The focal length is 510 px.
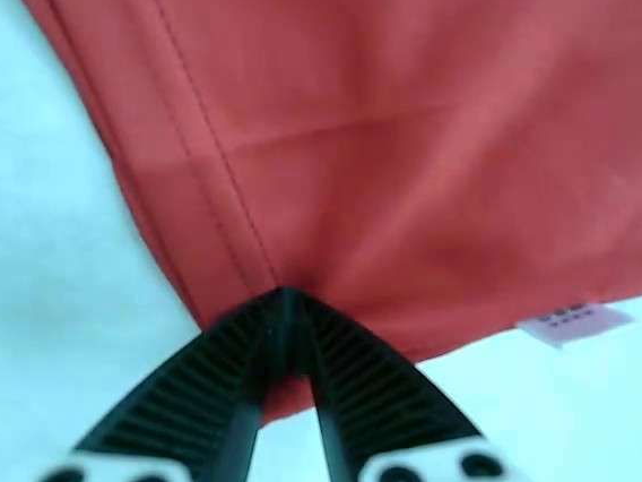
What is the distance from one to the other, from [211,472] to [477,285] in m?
0.093

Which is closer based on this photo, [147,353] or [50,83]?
[50,83]

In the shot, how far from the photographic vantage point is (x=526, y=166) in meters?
0.138

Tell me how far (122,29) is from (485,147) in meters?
0.090

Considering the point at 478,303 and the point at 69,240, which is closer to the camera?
the point at 69,240

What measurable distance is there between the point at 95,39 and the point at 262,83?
3.5 centimetres

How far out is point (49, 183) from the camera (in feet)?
0.383

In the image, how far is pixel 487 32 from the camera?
0.403ft

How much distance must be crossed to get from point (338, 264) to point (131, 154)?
0.056m

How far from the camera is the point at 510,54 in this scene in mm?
126

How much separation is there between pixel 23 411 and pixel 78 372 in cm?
2.1

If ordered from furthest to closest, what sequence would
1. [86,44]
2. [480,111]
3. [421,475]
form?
[480,111] → [86,44] → [421,475]

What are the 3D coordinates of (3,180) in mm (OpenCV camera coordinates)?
(-73, -14, 117)

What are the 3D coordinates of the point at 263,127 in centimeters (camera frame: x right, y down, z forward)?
(-1.3, -2.6, 11.8)

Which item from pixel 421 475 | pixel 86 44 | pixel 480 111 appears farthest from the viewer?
pixel 480 111

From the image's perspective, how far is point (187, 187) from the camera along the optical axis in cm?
11.7

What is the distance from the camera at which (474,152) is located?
0.428 feet

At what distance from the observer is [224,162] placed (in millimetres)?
118

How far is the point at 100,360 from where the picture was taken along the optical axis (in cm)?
13.2

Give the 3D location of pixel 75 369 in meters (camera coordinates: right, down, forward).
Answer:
(-0.064, 0.033, 0.133)

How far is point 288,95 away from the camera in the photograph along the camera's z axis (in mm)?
118

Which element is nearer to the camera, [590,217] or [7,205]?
[7,205]
